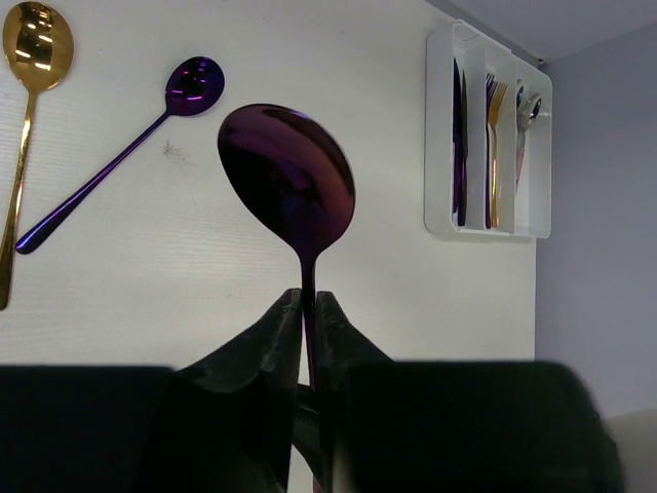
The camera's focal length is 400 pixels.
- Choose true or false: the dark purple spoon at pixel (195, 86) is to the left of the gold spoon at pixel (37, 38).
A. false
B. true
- A.
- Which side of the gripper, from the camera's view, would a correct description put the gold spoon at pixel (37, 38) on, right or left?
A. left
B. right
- A.
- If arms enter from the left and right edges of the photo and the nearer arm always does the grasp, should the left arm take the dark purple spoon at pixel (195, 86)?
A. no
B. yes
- B.
